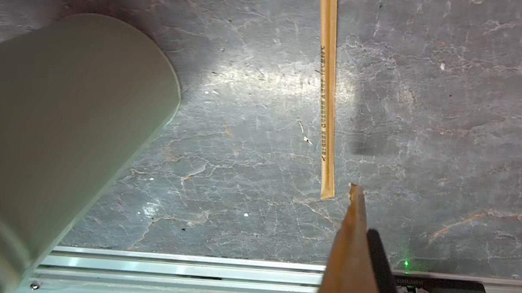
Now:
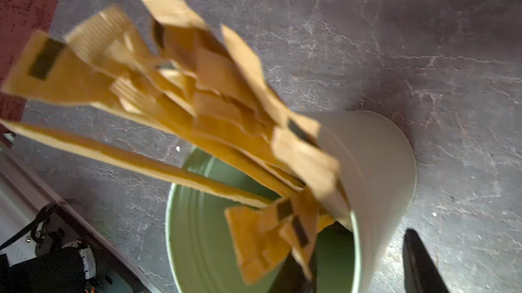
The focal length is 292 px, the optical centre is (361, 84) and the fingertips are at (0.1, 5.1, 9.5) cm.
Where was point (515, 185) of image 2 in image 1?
[262, 42]
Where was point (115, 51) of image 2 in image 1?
out of view
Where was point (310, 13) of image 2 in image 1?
out of view
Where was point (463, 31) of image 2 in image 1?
out of view
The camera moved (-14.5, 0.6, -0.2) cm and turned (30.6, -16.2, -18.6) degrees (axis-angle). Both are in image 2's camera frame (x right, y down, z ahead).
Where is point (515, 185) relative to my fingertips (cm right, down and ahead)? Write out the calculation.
In image 1: (262, 42)
Lens distortion: small
Without the rotation = (262, 42) rotated by (-30.6, 16.2, 18.6) degrees = (338, 184)
Disparity in x = 338 - 515 = -177 px
Pixels from centre = 338 - 361 = -23 px
Depth = (focal length * move right - pixels from centre * move ahead) / disparity = (292 * (-14.5) - (-23) * (-0.2)) / (-177) = (-4234 - 4.6) / (-177) = -4238.6 / (-177) = 23.9 cm
Right of the camera ≈ 12.7 cm
Down from the camera ≈ 7.8 cm
From the fingertips = (right, down, depth) - fingertips = (12.7, 7.8, 23.9) - (0.1, 5.1, 9.5) = (12.6, 2.7, 14.4) cm
Is that point where the fingertips would close? no
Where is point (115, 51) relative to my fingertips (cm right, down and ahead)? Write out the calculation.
In image 1: out of view, so can't triangulate
Depth ≈ 8.1 cm
Right of the camera = (x - centre x) * depth / focal length = (115 - 361) * 8.1 / 292 = -6.8 cm
Down from the camera = (y - centre y) * depth / focal length = (51 - 84) * 8.1 / 292 = -0.9 cm
From the fingertips = (right, down, depth) - fingertips = (-6.8, -0.9, 8.1) - (0.1, 5.1, 9.5) = (-6.9, -6.0, -1.4) cm
Is that point where the fingertips would close? no
